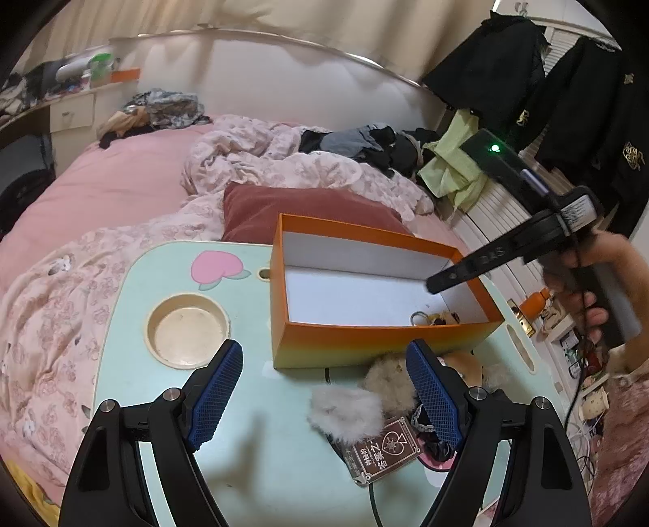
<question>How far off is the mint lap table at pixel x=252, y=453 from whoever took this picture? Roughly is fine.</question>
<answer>The camera is 14 centimeters from the mint lap table at pixel x=252, y=453.</answer>
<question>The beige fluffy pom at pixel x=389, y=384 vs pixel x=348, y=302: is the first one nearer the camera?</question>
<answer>yes</answer>
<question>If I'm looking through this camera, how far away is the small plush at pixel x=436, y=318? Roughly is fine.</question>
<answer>Roughly 28 centimeters from the viewpoint.</answer>
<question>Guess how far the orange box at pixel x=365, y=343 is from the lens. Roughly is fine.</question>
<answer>It's 18 centimeters away.</answer>
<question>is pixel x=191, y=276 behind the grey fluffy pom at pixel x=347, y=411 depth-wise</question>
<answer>yes</answer>
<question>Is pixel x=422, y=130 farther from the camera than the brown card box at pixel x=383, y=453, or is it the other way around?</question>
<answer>Pixel x=422, y=130 is the more distant one.</answer>
